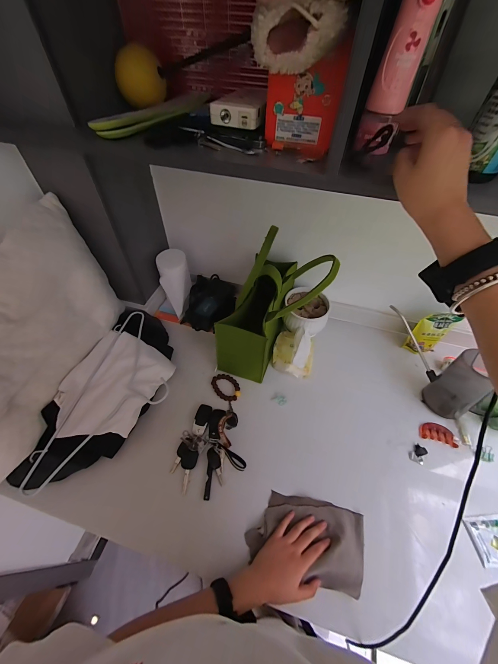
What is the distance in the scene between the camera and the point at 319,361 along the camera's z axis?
712 mm

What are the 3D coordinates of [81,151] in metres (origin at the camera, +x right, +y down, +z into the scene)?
(-0.311, -0.335, 0.477)

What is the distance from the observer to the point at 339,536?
484 millimetres

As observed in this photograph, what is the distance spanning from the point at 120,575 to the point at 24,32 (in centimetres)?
162.6

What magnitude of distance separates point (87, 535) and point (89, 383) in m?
0.860

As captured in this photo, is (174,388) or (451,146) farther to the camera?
(174,388)

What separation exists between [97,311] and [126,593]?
1.208m

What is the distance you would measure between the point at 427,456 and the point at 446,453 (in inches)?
1.81

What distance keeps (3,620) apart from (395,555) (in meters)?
1.381

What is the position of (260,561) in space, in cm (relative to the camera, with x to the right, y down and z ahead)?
(2.1, 39.9, 44.7)

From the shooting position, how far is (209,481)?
0.542 meters

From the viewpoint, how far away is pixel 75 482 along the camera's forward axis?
1.851ft

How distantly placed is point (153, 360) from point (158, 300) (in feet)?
0.810

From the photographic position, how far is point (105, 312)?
0.651 m

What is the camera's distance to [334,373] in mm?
695

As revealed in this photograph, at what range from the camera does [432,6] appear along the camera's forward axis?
0.270 meters

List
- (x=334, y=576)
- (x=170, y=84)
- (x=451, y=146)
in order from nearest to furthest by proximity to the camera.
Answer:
(x=451, y=146) → (x=334, y=576) → (x=170, y=84)

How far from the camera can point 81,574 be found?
1.048m

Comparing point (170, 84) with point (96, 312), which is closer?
point (170, 84)

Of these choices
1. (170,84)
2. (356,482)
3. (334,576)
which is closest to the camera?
(334,576)

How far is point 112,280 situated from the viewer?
689 millimetres

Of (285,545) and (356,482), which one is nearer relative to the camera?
(285,545)

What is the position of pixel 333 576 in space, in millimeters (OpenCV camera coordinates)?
(149, 431, 453)
